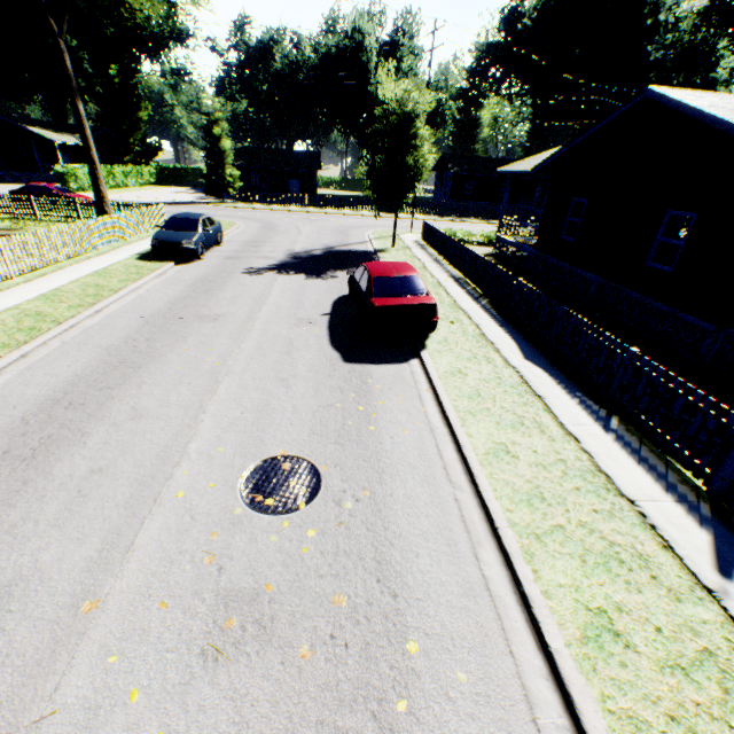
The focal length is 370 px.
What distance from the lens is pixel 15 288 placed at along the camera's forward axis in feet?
36.9

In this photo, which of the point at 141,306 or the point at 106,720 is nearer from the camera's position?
the point at 106,720

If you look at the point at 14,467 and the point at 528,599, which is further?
the point at 14,467

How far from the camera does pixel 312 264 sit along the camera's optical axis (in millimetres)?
16906

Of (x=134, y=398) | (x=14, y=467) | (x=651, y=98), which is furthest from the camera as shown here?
(x=651, y=98)

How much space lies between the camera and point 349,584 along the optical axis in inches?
158

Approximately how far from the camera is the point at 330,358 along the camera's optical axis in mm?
8742

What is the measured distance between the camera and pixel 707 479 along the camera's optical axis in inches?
220

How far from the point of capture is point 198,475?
5246 millimetres

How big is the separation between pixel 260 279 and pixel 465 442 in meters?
10.9

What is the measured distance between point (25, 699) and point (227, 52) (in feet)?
277

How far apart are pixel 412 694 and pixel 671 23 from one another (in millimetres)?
84445

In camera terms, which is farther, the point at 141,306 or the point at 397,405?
the point at 141,306

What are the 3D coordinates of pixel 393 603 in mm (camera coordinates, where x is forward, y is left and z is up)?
(3875, -285, -2501)

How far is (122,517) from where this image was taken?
456 centimetres

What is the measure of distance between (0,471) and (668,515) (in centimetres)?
923

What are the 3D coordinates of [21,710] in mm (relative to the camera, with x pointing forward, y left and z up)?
(2947, 2777, -2758)

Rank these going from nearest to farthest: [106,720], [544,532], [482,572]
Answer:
1. [106,720]
2. [482,572]
3. [544,532]

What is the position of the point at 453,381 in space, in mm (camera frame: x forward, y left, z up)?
(7941, -1874, -310)

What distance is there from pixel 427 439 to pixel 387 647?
10.7ft

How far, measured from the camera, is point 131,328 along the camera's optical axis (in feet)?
31.1

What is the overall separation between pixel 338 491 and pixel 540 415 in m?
4.21

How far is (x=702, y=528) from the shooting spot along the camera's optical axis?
4895mm
